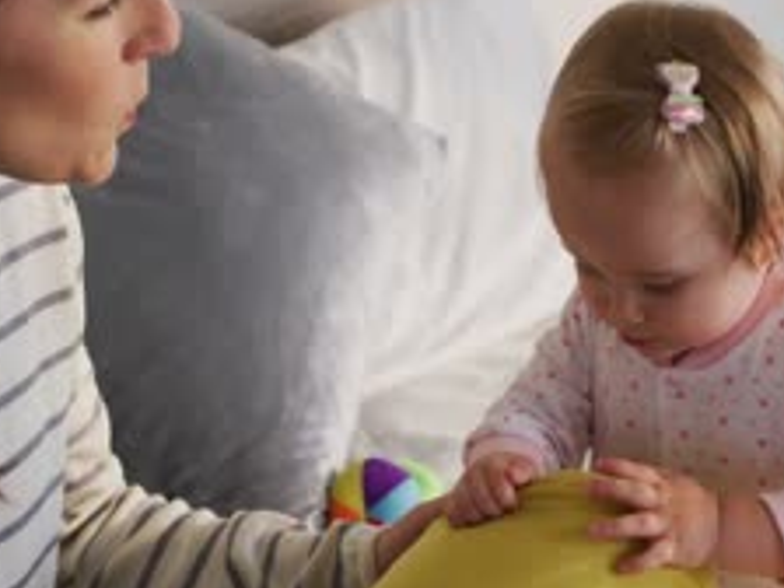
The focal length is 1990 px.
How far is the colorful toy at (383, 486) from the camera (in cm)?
159.3
